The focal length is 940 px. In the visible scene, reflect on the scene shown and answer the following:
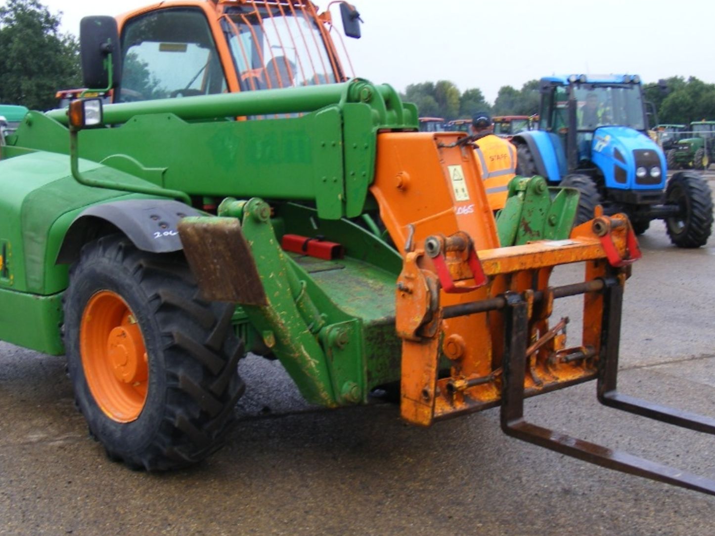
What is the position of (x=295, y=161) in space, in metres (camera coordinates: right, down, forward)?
(-0.30, -0.52, 4.54)

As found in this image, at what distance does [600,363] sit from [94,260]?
2423mm

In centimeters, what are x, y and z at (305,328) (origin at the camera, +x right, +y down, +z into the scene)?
(-22, 26, 396)

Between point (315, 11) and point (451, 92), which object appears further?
point (451, 92)

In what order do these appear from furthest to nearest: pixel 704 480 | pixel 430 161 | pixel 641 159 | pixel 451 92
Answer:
pixel 451 92, pixel 641 159, pixel 430 161, pixel 704 480

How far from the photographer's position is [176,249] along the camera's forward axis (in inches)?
160

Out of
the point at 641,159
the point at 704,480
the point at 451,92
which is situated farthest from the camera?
the point at 451,92

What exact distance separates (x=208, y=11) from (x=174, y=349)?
2.30 m

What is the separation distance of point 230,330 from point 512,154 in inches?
337

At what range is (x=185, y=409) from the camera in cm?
403

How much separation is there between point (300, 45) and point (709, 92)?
54921 mm

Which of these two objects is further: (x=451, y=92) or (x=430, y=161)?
(x=451, y=92)

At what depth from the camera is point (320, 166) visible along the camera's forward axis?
444cm

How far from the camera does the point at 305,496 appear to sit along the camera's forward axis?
417cm

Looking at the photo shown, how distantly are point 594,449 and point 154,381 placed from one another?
187 cm

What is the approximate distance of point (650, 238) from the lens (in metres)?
14.7

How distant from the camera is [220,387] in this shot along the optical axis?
404 cm

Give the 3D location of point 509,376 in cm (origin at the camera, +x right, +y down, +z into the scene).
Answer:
(63, 45, 391)

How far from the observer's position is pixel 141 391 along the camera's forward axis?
4547 millimetres

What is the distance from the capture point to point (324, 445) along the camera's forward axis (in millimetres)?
4844

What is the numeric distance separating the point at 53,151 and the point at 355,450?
9.11 ft

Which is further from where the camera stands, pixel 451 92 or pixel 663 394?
pixel 451 92

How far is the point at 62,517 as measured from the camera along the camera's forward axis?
394 cm
